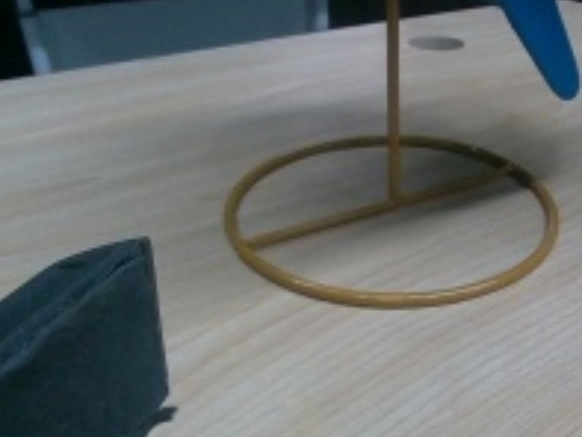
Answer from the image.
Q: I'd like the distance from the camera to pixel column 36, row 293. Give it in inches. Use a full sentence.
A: Pixel column 36, row 293 lies at roughly 3.1 inches from the camera.
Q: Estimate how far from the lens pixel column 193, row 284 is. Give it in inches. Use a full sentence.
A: The distance from the camera to pixel column 193, row 284 is 10.4 inches.
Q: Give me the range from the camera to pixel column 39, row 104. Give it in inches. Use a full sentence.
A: Relative to the camera, pixel column 39, row 104 sits at a depth of 18.2 inches.
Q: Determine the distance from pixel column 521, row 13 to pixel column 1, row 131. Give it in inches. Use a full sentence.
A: Taking depth into account, pixel column 521, row 13 and pixel column 1, row 131 are 12.5 inches apart.
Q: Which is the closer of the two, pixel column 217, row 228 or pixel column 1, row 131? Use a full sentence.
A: Between pixel column 217, row 228 and pixel column 1, row 131, the one closer to the camera is pixel column 217, row 228.
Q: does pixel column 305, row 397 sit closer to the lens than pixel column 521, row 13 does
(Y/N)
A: Y.
